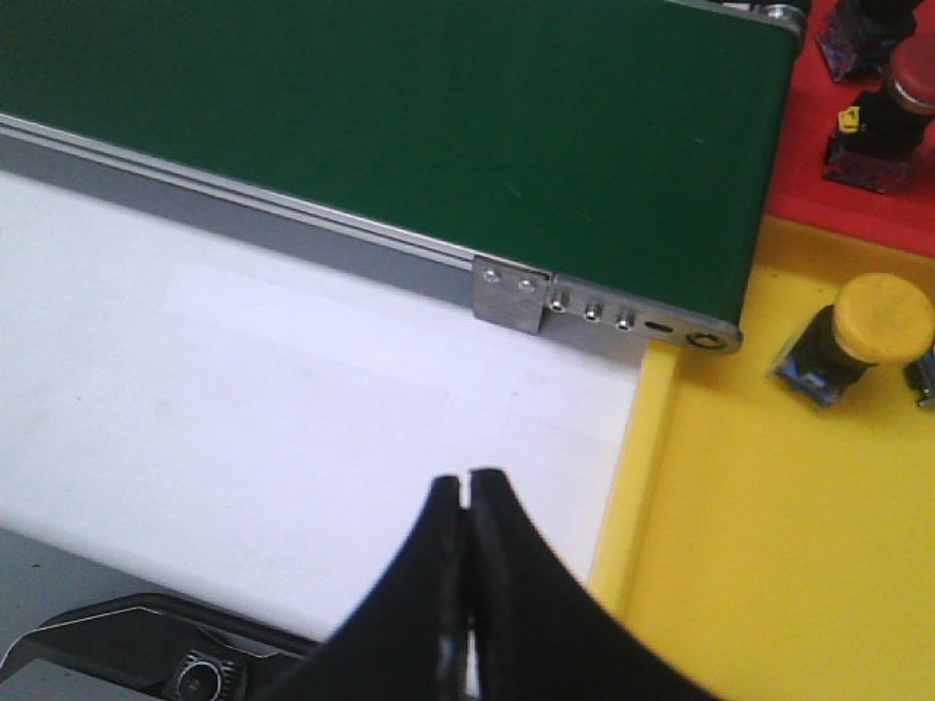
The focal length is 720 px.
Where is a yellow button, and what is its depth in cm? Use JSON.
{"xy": [884, 317], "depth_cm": 28.1}
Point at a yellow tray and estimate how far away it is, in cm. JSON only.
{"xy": [767, 546], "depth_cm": 32.4}
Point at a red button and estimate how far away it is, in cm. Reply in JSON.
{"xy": [913, 57], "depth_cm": 32.1}
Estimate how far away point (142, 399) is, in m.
0.354
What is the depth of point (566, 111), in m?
0.323
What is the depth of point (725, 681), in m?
0.306
